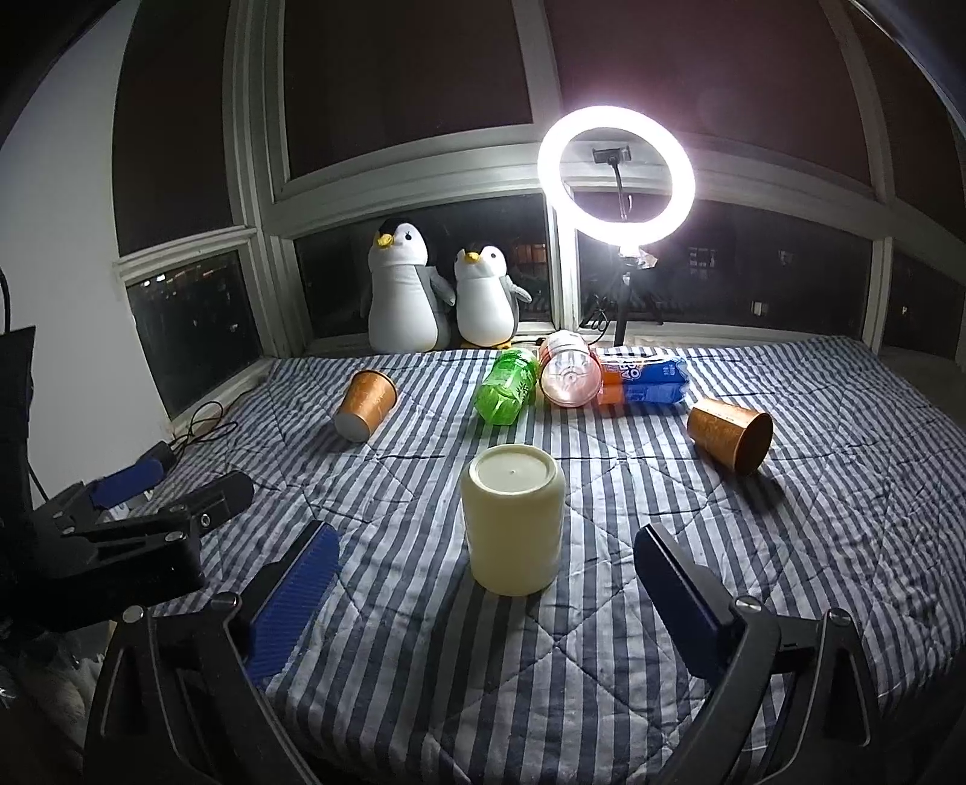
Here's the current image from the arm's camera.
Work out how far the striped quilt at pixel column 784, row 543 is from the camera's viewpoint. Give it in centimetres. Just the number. 24.9
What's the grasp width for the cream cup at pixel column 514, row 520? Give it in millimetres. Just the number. 70
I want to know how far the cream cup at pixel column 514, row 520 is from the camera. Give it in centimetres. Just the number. 23.3
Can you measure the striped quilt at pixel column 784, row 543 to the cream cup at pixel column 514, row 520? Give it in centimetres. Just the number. 26.5
